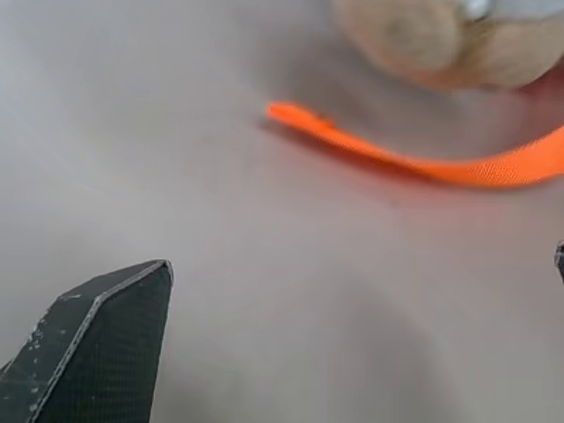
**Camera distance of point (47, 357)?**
66 mm

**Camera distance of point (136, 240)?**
145 mm

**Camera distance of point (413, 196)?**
177 mm

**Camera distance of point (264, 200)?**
164 mm

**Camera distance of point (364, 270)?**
154 mm

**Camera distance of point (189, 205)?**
157 mm

